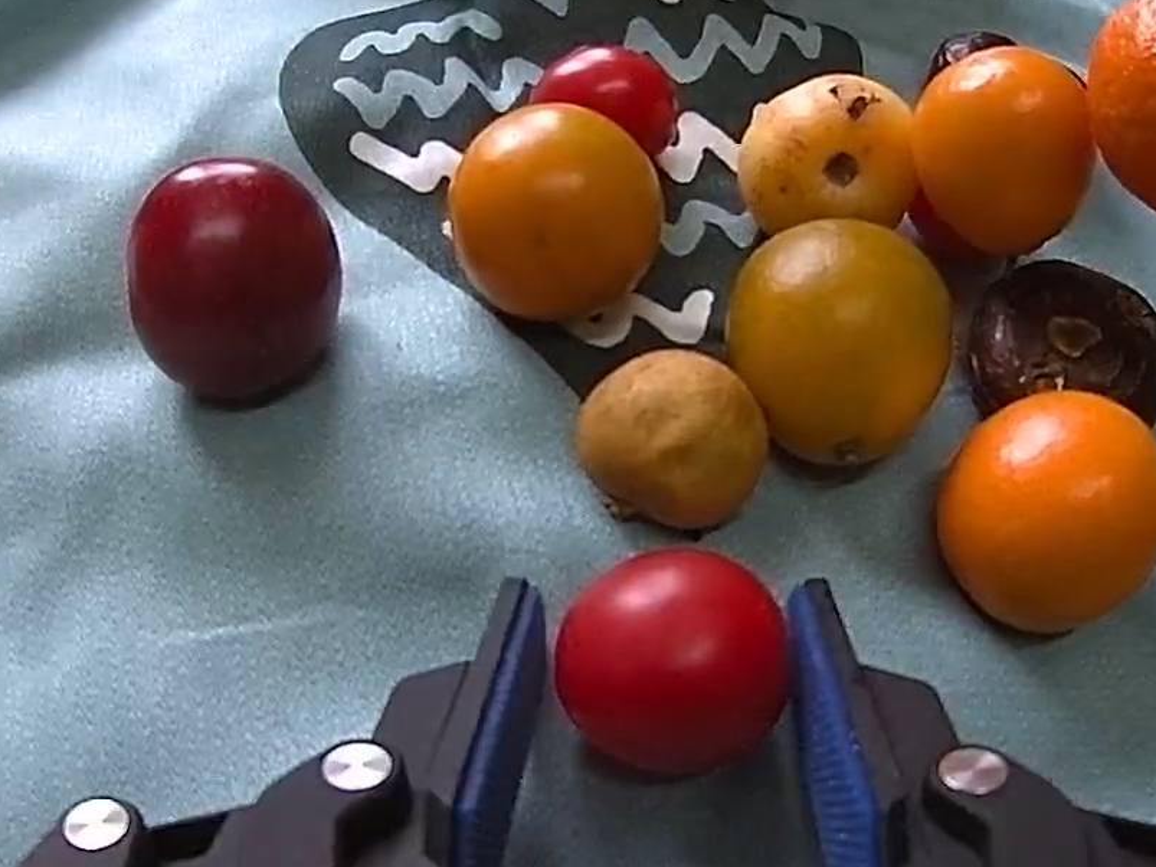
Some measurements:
**Question:** Horizontally in the photo, is the path from the dark red plum to the red tomato at pixel column 673, row 660 to the right or to the left?
**Answer:** right

**Question:** The gripper's maximum opening is 1 cm. Is the red tomato at pixel column 673, row 660 too wide to go between the fingers? (Y/N)
**Answer:** Y

**Question:** Tell me if the dark red plum is up or down from the red tomato at pixel column 673, row 660 in this photo.
**Answer:** up

